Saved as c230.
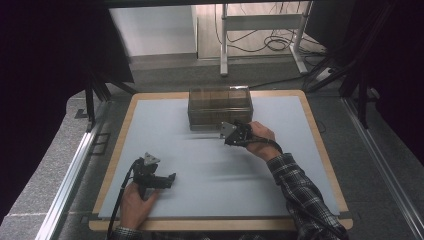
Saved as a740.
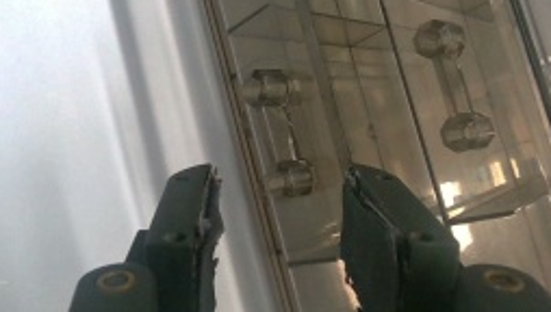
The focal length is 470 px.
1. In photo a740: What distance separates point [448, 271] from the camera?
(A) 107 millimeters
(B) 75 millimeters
(B)
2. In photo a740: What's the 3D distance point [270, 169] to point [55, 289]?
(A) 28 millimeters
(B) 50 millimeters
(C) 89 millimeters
(C)
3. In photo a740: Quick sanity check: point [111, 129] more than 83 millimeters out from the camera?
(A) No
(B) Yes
(B)
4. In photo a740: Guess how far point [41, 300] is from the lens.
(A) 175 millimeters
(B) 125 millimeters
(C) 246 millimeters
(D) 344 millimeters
(B)
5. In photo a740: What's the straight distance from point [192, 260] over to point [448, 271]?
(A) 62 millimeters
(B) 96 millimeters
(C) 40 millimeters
(C)
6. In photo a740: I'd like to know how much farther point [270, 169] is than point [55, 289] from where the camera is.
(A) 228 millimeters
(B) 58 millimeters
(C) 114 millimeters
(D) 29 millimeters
(B)
